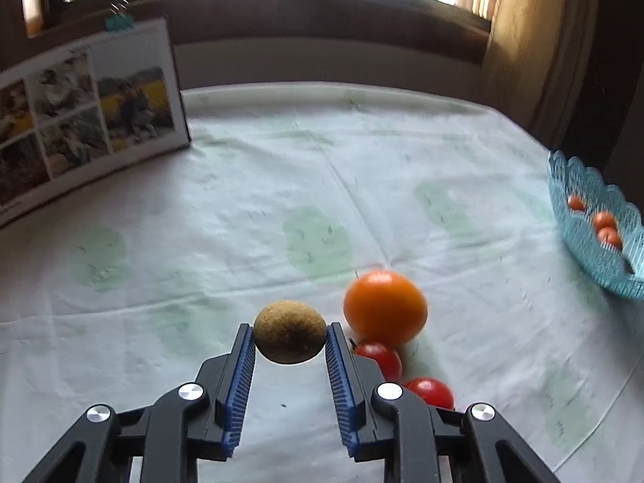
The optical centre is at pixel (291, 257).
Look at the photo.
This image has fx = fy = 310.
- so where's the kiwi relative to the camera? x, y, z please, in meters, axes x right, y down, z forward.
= (0.000, 0.028, 0.110)
